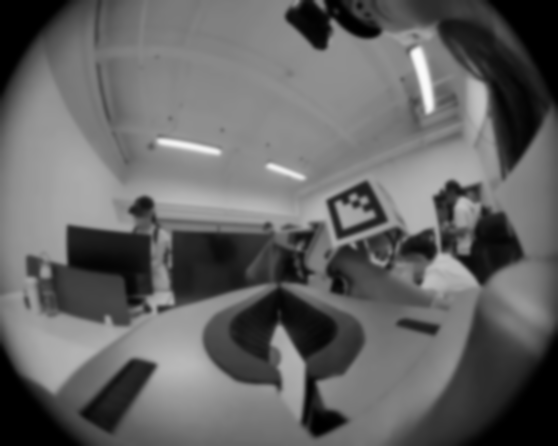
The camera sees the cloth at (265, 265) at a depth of 0.22m.
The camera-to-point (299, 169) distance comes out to 3.79m.
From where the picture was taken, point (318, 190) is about 3.92m away.
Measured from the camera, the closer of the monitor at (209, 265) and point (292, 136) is the monitor at (209, 265).
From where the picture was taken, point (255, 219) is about 3.87m away.
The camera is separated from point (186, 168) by 2.92m.
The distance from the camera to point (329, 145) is 2.81m.
